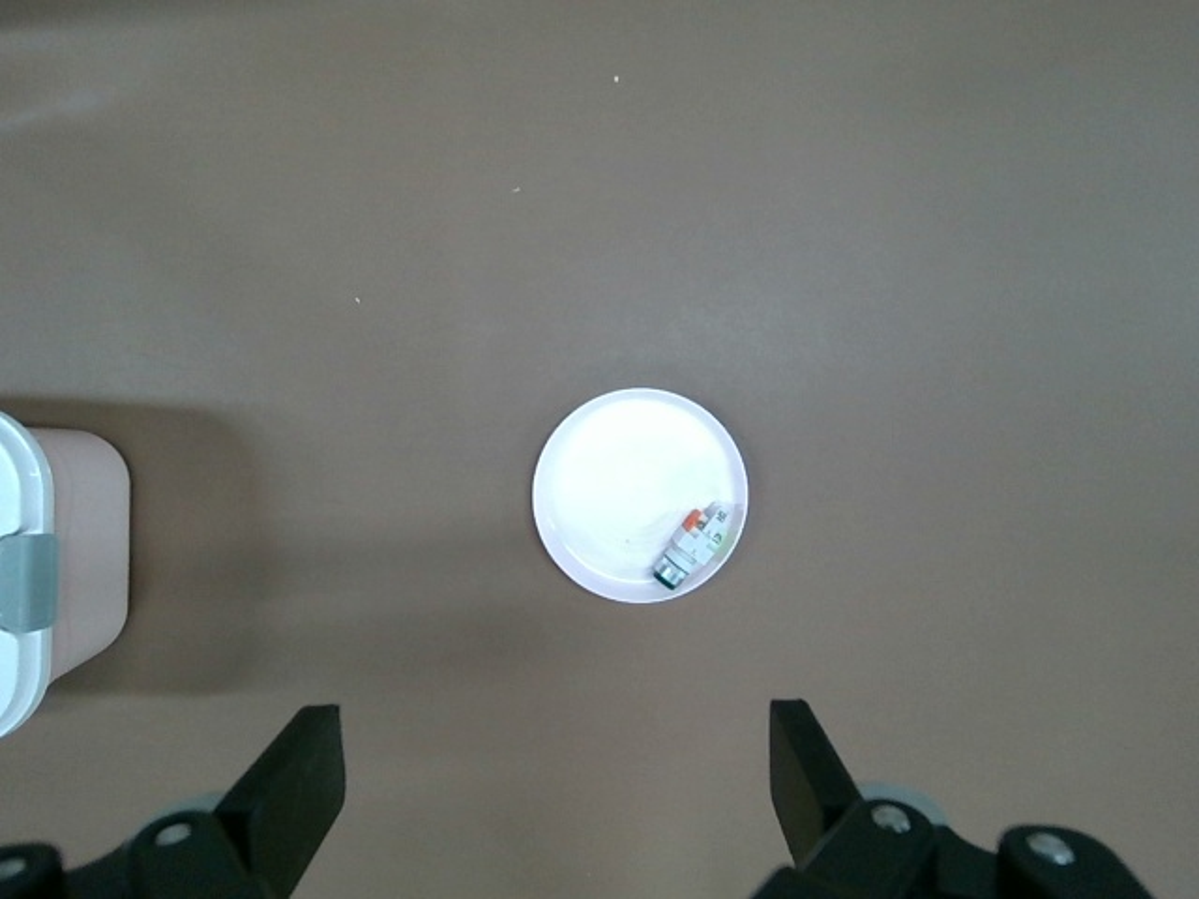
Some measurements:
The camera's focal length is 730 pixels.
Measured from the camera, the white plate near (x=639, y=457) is 0.633 m away.
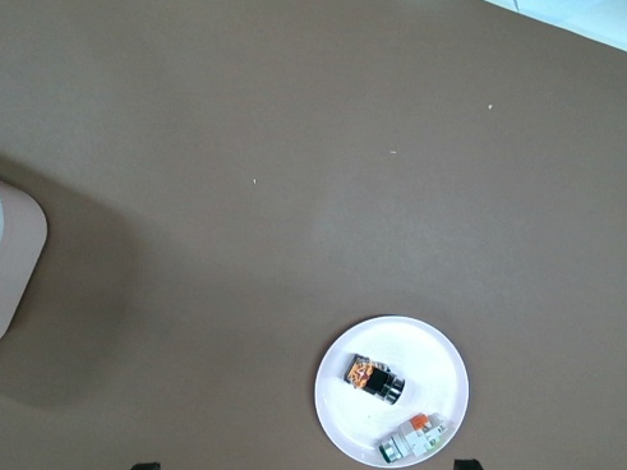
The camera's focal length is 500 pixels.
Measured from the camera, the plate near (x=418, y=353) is 0.600 m away.
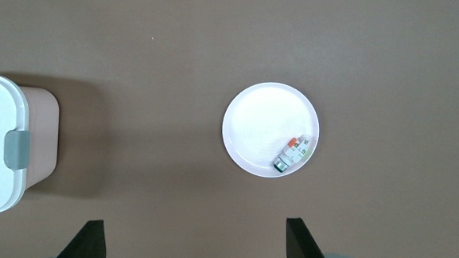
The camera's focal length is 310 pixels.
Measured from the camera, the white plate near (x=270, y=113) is 0.604 m away.
